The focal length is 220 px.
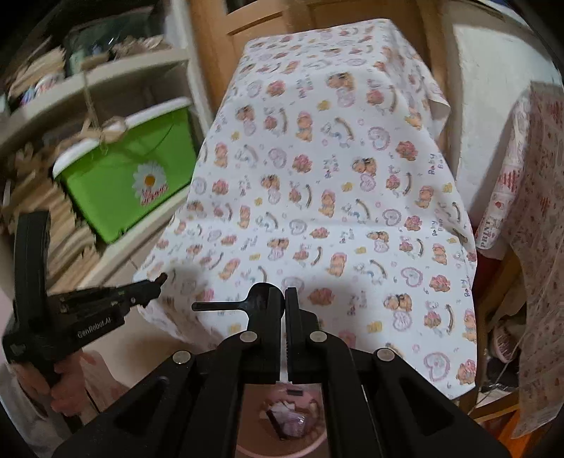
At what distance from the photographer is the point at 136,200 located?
1.577 feet

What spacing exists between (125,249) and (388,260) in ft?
1.843

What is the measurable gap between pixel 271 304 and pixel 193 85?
2.225ft

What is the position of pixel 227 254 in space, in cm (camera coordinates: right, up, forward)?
(-9.4, -3.0, 36.5)

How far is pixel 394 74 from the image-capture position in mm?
226

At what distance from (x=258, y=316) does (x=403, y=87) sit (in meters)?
0.391

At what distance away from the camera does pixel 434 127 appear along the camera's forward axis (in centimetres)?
35.5

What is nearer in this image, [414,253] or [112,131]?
[414,253]

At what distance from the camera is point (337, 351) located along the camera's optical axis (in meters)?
0.068

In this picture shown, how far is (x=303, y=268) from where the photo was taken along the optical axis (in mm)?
308

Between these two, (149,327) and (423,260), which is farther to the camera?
(149,327)

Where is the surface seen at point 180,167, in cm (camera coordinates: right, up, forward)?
(-31.1, 21.2, 58.6)

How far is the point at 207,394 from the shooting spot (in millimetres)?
48

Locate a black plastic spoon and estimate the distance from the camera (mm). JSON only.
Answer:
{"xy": [225, 305], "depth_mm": 158}

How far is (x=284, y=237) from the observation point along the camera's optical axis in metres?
0.375

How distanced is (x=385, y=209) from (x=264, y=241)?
0.210 metres

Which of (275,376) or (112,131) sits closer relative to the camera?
(275,376)

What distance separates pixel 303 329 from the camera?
85 mm
